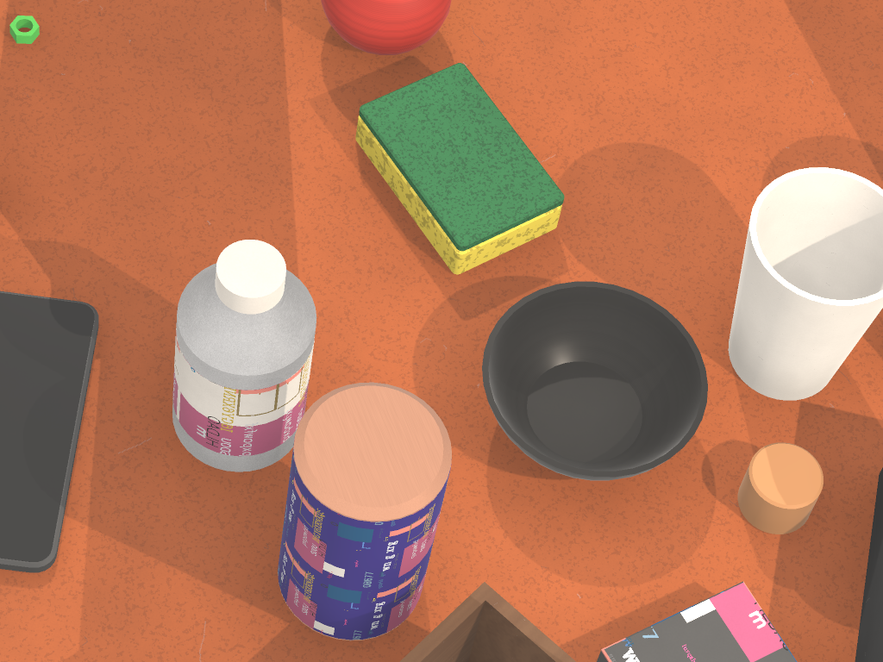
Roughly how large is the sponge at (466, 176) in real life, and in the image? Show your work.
True size ≈ 9.9 cm
Edges: (401, 88), (517, 246)
Size in the image = √((517 - 401)² + (246 - 88)²) = 196 px
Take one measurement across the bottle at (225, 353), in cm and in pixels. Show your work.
True size ≈ 6.0 cm
Edges: (175, 351), (311, 359)
Size in the image = √((311 - 175)² + (359 - 351)²) = 136 px
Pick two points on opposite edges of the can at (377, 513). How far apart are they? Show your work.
True size ≈ 6.4 cm
Edges: (287, 501), (437, 521)
Size in the image = √((437 - 287)² + (521 - 501)²) = 151 px
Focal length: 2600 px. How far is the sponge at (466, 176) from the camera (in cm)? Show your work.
Depth = focal length · true size / size in the image = 2600 · 9.9 / 196 = 131.3 cm
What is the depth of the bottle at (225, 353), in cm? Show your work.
Depth = focal length · true size / size in the image = 2600 · 6.0 / 136 = 114.7 cm
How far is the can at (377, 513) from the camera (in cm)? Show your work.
Depth = focal length · true size / size in the image = 2600 · 6.4 / 151 = 110.2 cm
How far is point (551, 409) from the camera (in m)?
1.235
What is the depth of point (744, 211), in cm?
131.5
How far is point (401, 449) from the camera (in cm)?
107.8
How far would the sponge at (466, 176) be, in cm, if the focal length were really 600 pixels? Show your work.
Depth = focal length · true size / size in the image = 600 · 9.9 / 196 = 30.3 cm
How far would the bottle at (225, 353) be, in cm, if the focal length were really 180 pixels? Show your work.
Depth = focal length · true size / size in the image = 180 · 6.0 / 136 = 7.9 cm
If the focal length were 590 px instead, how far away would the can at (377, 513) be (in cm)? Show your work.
Depth = focal length · true size / size in the image = 590 · 6.4 / 151 = 25.0 cm
